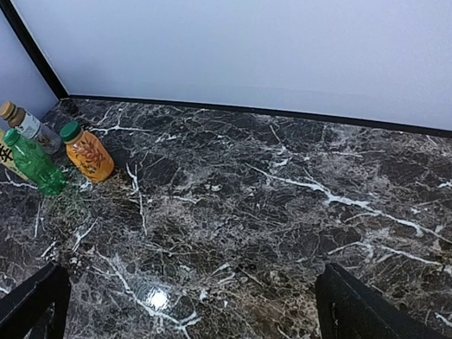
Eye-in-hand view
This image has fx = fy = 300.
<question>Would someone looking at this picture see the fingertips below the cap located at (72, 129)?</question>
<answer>Yes.</answer>
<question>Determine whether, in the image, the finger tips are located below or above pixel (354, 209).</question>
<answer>Below.</answer>
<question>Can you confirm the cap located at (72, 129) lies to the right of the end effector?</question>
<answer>No.</answer>
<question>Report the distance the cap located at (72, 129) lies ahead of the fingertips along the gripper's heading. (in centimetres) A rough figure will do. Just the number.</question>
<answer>37</answer>
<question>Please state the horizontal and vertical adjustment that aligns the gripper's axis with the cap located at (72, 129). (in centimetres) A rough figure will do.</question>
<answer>left 21 and down 11</answer>
